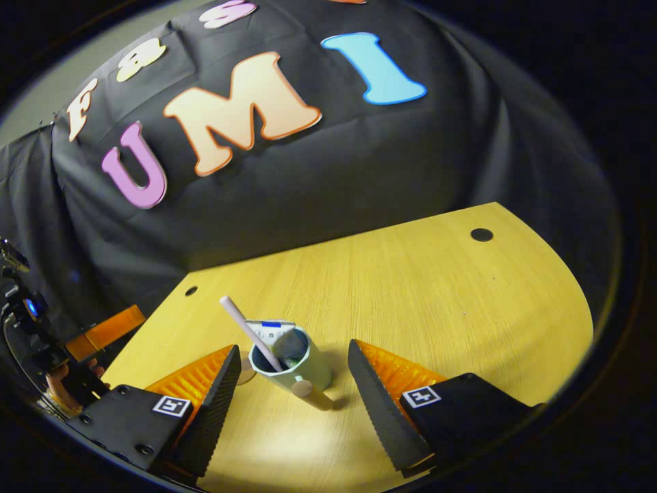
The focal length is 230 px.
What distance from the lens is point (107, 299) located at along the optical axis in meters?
0.522

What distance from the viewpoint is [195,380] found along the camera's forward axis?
0.254 ft

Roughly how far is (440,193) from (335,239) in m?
0.318

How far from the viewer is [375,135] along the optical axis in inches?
17.64

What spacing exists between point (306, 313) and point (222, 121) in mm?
536

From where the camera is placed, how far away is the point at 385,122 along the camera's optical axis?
16.82 inches

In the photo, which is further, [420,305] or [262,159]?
[262,159]

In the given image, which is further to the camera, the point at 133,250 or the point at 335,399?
the point at 133,250

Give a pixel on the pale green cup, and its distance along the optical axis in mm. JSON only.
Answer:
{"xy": [301, 369], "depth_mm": 166}

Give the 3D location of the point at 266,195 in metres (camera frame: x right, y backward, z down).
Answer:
(-0.155, -0.536, -0.150)

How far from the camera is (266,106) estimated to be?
0.409 m

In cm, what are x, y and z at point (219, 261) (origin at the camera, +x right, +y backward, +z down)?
(-35.1, -65.0, 5.6)

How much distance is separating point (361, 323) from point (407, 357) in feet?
0.306

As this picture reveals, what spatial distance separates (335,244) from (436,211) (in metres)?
0.298

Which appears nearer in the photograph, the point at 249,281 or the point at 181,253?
the point at 249,281

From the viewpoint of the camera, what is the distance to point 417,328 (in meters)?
0.256

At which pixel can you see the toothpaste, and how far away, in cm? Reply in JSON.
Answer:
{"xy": [272, 331], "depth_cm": 18.2}

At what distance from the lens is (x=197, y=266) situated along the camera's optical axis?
0.662 meters

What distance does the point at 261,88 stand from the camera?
38.0 cm

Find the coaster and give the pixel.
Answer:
(244,375)
